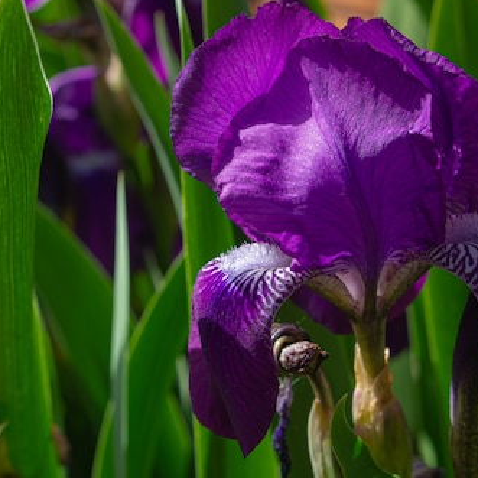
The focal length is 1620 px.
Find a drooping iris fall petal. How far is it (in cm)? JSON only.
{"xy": [237, 341], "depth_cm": 43.1}
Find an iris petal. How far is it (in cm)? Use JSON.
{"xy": [334, 162], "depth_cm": 43.8}
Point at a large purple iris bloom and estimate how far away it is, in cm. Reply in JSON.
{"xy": [354, 204], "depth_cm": 44.2}
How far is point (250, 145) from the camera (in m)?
0.440
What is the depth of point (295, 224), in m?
0.442
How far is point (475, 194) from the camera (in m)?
0.453
